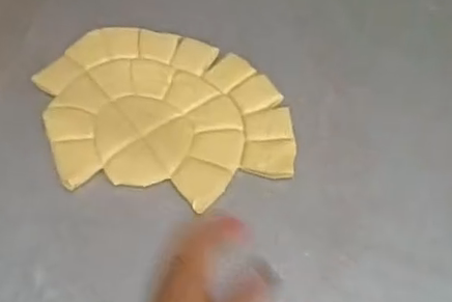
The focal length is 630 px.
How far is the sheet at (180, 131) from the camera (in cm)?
65.2
